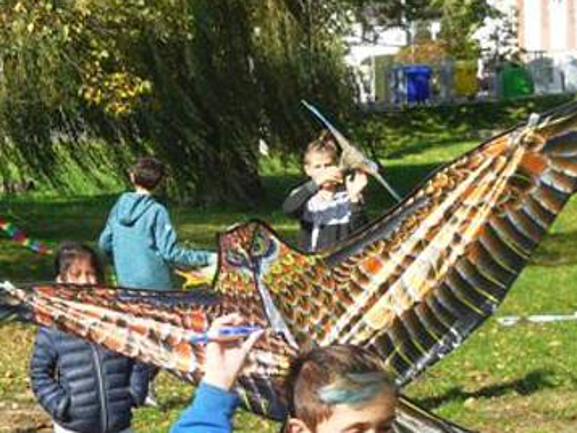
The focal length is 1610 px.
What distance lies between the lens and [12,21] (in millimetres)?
17282

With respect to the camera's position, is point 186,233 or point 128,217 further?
point 186,233

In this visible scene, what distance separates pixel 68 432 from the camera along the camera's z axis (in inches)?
305

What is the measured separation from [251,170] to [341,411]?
80.9 feet

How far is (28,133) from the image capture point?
25.0 metres

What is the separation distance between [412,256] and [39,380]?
1.89 meters

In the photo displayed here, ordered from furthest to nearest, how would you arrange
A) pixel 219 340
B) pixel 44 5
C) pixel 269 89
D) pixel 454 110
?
pixel 454 110
pixel 269 89
pixel 44 5
pixel 219 340

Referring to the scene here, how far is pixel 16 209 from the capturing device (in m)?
29.2

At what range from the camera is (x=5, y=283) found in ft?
24.3

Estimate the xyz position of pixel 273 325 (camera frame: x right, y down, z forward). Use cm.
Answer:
(-7, 50, 734)

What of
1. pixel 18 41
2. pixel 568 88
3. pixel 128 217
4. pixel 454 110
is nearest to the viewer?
pixel 128 217

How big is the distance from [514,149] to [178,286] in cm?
496

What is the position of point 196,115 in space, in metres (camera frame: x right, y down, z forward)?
(-1.52, -1.67, 26.64)

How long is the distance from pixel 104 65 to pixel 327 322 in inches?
568

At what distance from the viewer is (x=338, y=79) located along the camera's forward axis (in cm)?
2789

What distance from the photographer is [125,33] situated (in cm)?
2333

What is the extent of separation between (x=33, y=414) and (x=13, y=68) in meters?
12.9

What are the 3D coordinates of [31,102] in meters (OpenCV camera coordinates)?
(-3.98, -1.77, 24.78)

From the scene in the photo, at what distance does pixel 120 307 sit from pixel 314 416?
3.46 metres

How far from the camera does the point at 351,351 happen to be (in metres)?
3.90

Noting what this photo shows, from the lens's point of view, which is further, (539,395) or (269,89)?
(269,89)

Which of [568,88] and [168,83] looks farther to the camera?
[568,88]

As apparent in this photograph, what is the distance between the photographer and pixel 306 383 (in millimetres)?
3775
